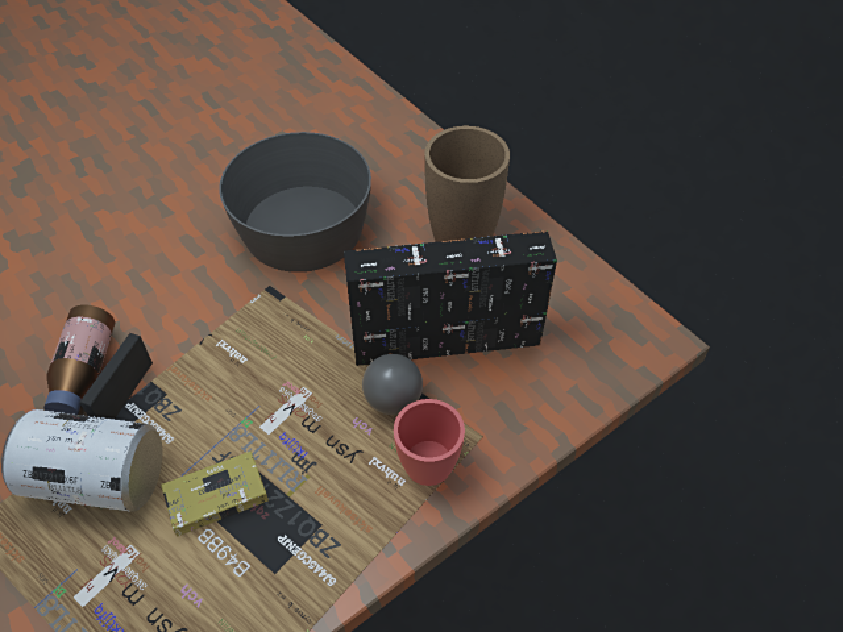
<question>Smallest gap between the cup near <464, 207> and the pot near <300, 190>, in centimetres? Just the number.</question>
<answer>5.8</answer>
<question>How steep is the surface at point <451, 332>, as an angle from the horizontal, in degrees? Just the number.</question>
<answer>90</answer>
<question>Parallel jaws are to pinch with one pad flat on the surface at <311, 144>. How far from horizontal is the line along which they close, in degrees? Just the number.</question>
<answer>8</answer>
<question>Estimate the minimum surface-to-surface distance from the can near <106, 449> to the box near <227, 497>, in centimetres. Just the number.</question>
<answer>0.8</answer>
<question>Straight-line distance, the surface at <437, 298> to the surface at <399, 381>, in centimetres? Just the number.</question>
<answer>8.2</answer>
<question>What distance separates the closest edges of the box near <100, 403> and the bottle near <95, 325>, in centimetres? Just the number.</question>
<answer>1.4</answer>
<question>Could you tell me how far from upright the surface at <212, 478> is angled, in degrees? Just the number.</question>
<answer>90</answer>
